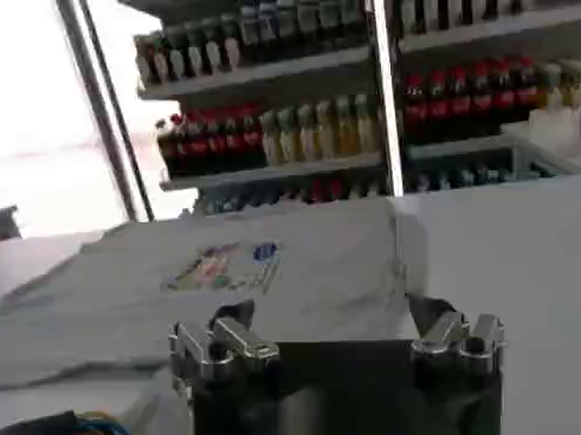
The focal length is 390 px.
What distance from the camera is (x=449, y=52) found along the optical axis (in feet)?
4.106

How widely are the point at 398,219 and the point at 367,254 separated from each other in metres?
0.100

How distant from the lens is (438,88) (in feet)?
3.821

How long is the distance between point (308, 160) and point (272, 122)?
6.75 inches

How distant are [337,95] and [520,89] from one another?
57.7cm

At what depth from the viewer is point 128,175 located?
5.346ft

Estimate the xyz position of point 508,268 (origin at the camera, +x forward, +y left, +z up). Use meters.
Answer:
(0.368, -0.215, -0.051)

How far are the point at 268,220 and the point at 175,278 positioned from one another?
0.167 m

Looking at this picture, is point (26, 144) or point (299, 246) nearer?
point (299, 246)

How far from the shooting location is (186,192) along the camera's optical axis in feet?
5.379

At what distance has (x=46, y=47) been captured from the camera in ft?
6.803

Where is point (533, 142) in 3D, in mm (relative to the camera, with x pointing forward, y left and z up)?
(769, -502, 156)

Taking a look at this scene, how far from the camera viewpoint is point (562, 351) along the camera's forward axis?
26.3 centimetres

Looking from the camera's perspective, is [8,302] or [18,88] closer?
[8,302]

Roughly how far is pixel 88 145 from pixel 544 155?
218.2 cm

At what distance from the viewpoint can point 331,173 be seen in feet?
4.603

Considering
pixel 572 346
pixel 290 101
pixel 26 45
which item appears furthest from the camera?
pixel 26 45

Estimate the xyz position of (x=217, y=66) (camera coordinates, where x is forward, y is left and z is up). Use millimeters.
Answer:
(1320, 238, 495)

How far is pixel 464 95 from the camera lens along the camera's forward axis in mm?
1142

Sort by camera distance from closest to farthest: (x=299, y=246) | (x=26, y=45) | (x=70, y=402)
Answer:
(x=70, y=402)
(x=299, y=246)
(x=26, y=45)

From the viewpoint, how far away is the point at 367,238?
482 mm

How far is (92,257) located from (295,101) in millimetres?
1001

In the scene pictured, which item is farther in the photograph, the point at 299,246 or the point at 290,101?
the point at 290,101
